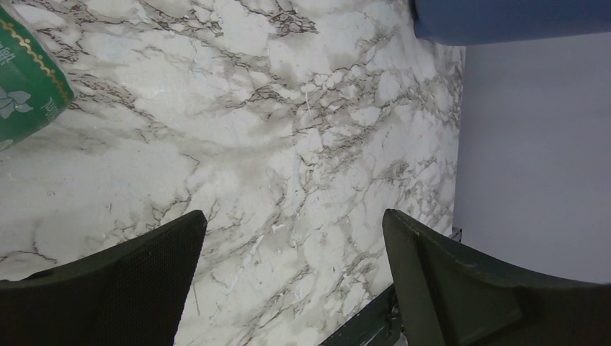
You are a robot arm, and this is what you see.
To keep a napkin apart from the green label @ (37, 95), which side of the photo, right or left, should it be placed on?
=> Right
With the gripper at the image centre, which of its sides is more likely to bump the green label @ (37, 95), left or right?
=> Left
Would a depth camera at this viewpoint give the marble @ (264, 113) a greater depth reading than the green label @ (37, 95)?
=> Yes
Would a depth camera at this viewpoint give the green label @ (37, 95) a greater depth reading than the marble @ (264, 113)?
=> No
